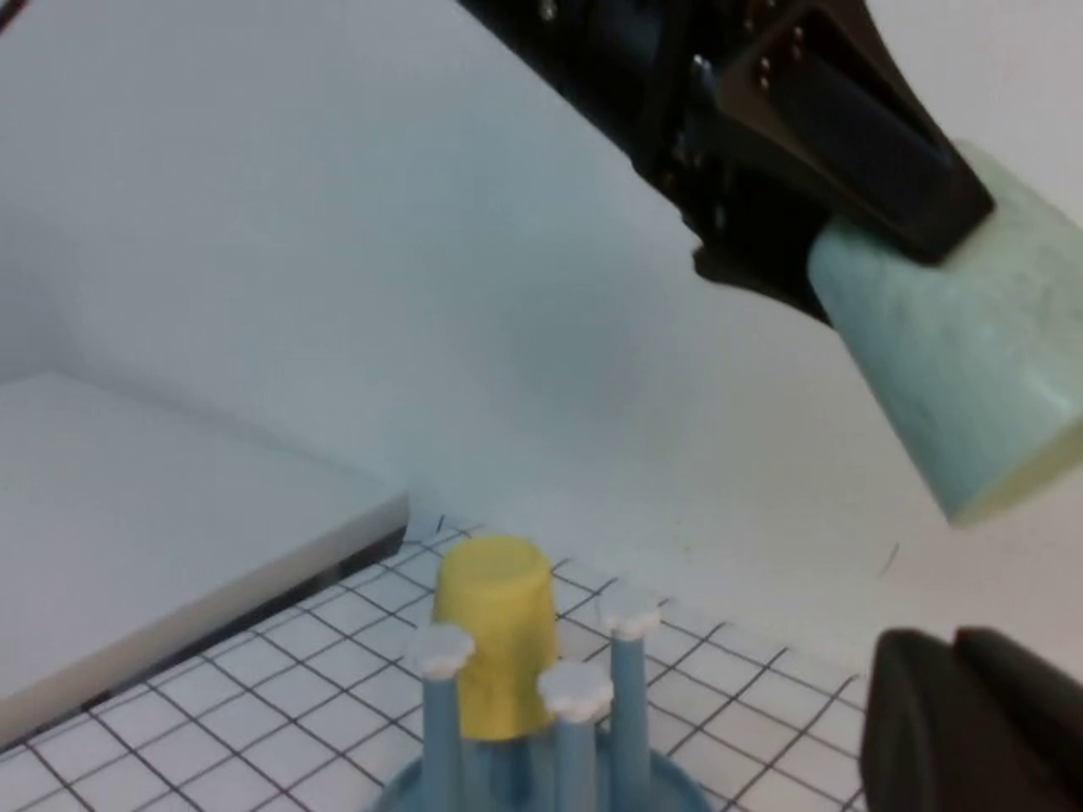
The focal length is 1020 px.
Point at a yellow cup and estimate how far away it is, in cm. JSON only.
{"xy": [494, 582], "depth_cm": 52.1}
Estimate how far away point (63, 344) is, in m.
1.146
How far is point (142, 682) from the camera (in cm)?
68.9
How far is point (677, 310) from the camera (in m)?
0.663
